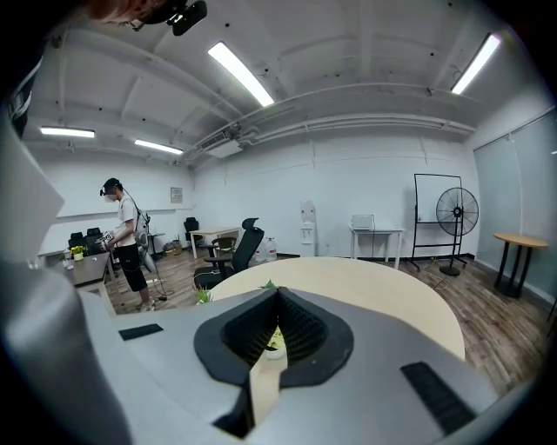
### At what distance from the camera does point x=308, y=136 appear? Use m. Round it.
2.5 meters or so.

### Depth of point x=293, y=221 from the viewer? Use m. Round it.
The depth is 2.9 meters.

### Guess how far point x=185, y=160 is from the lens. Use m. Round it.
It's roughly 3.5 meters from the lens.

